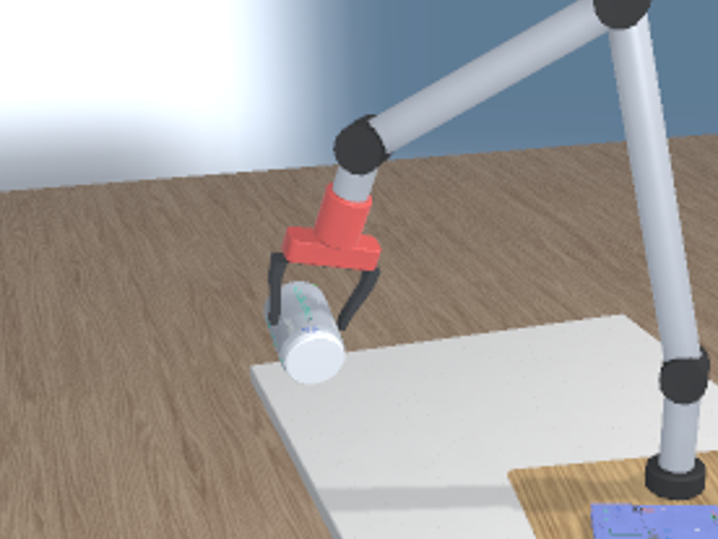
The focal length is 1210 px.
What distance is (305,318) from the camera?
64.17 inches

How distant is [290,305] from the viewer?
1.658 m

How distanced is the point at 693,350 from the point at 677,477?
17.6 cm

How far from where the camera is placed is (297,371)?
162.8 cm

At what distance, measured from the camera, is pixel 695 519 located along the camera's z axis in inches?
58.02

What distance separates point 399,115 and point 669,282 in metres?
0.389

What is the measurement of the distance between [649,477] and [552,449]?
0.171 meters

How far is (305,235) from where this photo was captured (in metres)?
1.584

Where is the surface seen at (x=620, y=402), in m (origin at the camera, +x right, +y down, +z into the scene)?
(0.401, 0.204, 1.825)

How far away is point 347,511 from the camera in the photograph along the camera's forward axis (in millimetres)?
1552

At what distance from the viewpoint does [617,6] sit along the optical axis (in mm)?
1369

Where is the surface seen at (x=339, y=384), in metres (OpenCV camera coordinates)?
(-0.031, 0.181, 1.916)

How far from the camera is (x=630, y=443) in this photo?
1697 mm
